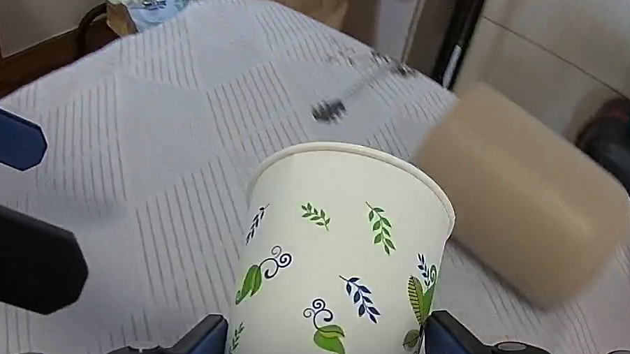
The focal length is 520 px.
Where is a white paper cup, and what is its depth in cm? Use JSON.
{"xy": [333, 301], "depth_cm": 12.4}
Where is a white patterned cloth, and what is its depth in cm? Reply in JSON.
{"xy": [151, 139], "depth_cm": 29.0}
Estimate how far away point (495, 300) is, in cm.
25.9
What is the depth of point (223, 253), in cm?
24.9
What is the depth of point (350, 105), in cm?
34.0
